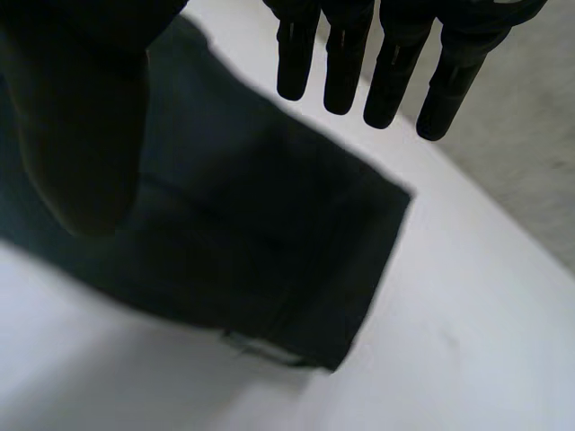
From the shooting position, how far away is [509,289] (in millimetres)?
420

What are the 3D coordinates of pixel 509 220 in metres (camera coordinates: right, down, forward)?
(0.375, 0.013, 0.585)

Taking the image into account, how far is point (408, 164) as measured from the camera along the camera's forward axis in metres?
0.51

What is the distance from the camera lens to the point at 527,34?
507 mm

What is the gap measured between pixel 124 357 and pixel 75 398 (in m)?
0.03

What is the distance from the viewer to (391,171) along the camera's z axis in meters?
0.46

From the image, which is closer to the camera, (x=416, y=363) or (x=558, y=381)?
(x=416, y=363)

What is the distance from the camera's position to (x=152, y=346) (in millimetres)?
183

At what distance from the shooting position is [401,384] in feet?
0.81

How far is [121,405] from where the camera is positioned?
160 millimetres

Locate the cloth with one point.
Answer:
[243,233]

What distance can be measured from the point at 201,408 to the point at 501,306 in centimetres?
34.9

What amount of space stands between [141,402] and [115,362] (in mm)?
23

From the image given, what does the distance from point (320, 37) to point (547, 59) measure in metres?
0.38

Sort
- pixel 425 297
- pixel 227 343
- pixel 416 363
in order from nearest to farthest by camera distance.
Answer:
pixel 227 343, pixel 416 363, pixel 425 297

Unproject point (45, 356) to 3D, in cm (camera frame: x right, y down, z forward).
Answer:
(-10.8, 6.5, 15.8)

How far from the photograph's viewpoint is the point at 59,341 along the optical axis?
6.45 inches

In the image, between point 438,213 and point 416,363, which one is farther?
point 438,213
